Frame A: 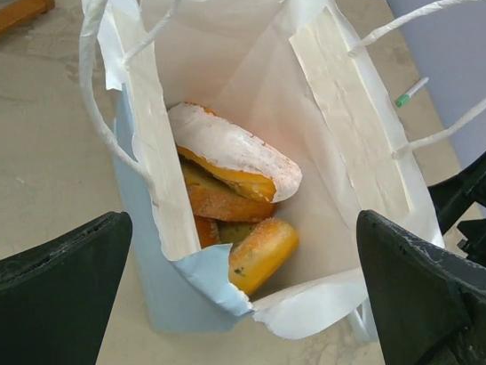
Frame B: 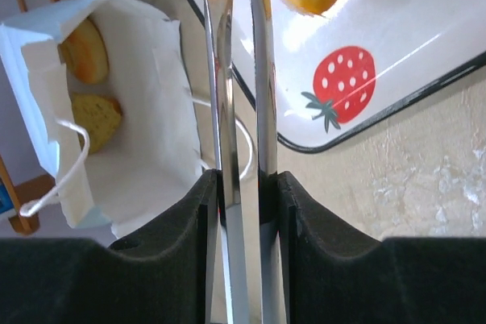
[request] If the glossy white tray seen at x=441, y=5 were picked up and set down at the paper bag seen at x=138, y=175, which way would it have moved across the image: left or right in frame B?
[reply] left
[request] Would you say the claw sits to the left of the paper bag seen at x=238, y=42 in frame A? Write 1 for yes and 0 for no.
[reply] 0
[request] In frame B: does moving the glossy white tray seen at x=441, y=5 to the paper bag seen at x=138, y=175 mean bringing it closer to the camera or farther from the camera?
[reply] farther
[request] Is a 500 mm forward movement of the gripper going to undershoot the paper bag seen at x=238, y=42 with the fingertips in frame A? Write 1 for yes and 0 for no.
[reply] 0
